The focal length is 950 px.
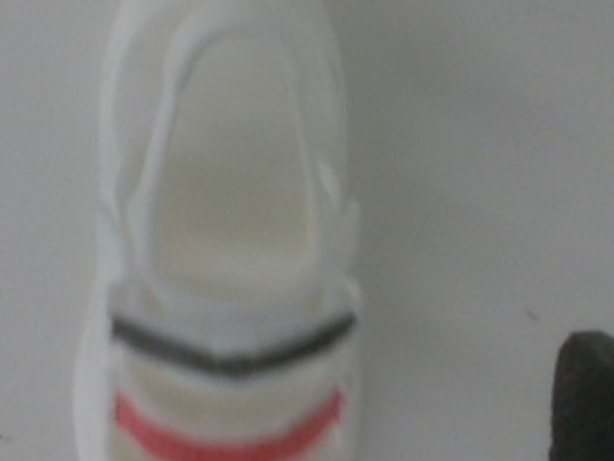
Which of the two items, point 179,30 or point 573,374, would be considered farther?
point 179,30

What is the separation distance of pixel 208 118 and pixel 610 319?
0.10m

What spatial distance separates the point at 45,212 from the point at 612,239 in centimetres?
12.1

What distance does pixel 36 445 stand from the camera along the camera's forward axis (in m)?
0.20

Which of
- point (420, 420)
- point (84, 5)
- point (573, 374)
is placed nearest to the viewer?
point (573, 374)

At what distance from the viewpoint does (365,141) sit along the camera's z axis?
0.20 metres

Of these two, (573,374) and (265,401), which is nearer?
(573,374)

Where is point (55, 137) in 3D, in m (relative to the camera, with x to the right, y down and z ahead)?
(-0.051, -0.019, 0.188)

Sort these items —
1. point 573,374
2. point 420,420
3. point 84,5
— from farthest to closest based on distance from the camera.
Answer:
point 420,420
point 84,5
point 573,374

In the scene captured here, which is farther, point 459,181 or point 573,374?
point 459,181

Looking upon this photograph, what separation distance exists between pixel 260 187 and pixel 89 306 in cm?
4.3

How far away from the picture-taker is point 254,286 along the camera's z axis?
0.655 feet

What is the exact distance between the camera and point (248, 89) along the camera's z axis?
19.2 centimetres

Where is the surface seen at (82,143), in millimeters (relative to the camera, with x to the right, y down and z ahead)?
(-45, -18, 190)

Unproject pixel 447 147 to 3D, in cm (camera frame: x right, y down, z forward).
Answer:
(2.9, -1.8, 20.2)

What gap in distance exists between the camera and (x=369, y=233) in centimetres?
20.2

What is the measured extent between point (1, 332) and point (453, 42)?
111 millimetres

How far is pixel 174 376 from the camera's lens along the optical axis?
20.0 cm

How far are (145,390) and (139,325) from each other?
1.4cm

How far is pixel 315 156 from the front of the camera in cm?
19.7

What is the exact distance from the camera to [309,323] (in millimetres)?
202

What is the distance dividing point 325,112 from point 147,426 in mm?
75

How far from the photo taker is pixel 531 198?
20.7 cm
